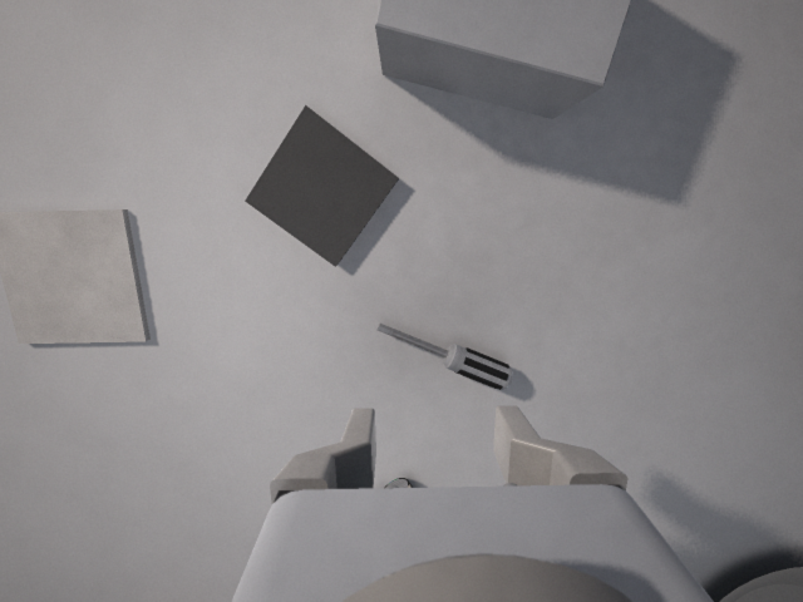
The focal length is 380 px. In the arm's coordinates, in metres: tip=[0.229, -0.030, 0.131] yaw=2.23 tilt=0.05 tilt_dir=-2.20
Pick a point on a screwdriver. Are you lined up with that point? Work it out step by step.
Screwdriver: at (462, 360)
Going straight down, the gripper lands at: (423, 349)
Error right in the picture ~ 0.024 m
Error up in the picture ~ -0.002 m
Picture right, in the arm's axes = (cos(yaw), sin(yaw)) = (cos(2.23), sin(2.23)) = (-0.612, 0.790)
Picture up, in the arm's axes = (-sin(yaw), cos(yaw)) = (-0.790, -0.612)
Move = error right * picture right + error up * picture up = 0.024 * (-0.612, 0.790) + (-0.002) * (-0.790, -0.612) = (-0.013, 0.020) m
Target = tip + move = (0.229, -0.030) + (-0.013, 0.020) = (0.216, -0.010) m
Distance to move = sqrt((-0.013)**2 + 0.020**2) = 0.024 m
Lined up (within 0.02 m)? 0.024 >= 0.02, so no
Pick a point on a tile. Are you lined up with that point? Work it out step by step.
Tile: at (321, 187)
Going straight down, the gripper lands at: (423, 349)
Error right in the picture ~ -0.061 m
Error up in the picture ~ 0.106 m
Picture right, in the arm's axes = (cos(yaw), sin(yaw)) = (cos(2.23), sin(2.23)) = (-0.612, 0.790)
Picture up, in the arm's axes = (-sin(yaw), cos(yaw)) = (-0.790, -0.612)
Move = error right * picture right + error up * picture up = -0.061 * (-0.612, 0.790) + 0.106 * (-0.790, -0.612) = (-0.046, -0.113) m
Target = tip + move = (0.229, -0.030) + (-0.046, -0.113) = (0.183, -0.143) m
Distance to move = sqrt((-0.046)**2 + (-0.113)**2) = 0.122 m
Lined up (within 0.02 m)? 0.122 >= 0.02, so no
